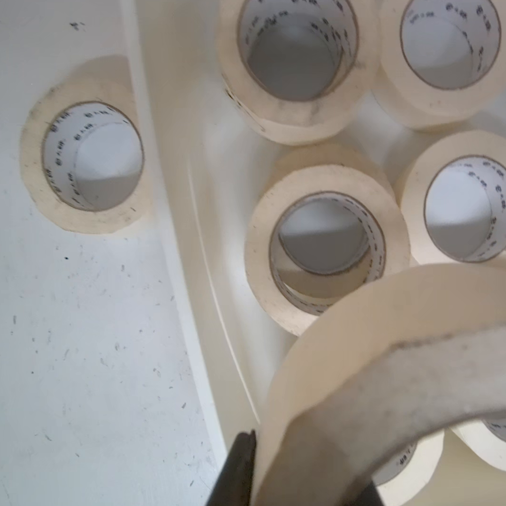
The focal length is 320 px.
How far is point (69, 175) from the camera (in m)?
0.274
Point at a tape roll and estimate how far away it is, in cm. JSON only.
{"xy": [295, 37], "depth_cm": 27.1}
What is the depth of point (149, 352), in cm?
29.2
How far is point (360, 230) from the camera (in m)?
0.285
